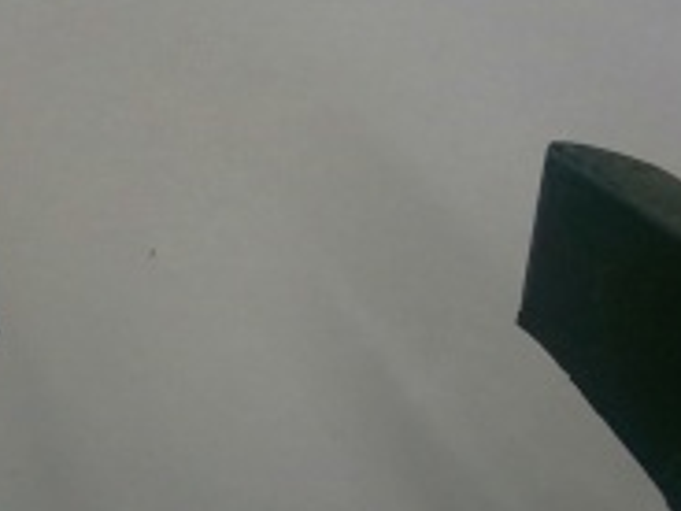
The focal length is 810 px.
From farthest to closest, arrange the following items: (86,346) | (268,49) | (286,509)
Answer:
(268,49) → (86,346) → (286,509)

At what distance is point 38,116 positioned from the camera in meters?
0.222

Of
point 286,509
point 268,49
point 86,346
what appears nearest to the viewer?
point 286,509

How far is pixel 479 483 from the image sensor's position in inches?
6.57

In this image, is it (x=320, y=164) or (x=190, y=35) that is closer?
(x=320, y=164)

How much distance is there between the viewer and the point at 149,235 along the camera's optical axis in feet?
0.657

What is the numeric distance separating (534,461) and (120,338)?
0.310 ft

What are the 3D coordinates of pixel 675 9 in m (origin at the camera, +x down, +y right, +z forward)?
(-0.059, 0.079, 0.206)

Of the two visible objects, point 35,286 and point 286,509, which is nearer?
point 286,509

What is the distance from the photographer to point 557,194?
103 mm

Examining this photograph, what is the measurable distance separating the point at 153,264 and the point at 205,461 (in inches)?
1.99

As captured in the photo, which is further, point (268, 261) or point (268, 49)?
point (268, 49)

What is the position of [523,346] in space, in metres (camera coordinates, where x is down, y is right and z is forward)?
(0.019, 0.037, 0.177)

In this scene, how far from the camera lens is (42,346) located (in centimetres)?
19.1

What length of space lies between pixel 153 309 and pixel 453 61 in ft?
0.320

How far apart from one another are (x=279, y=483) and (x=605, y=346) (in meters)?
0.093

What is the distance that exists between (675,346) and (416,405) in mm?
92

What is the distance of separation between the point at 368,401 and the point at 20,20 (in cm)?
16.2

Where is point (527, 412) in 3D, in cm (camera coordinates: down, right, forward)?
(3.1, 3.6, 17.1)

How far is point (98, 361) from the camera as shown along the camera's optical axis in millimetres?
188

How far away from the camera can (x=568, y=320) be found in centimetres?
10.3

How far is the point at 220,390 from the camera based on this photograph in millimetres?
181

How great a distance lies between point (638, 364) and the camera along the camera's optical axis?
0.092 meters
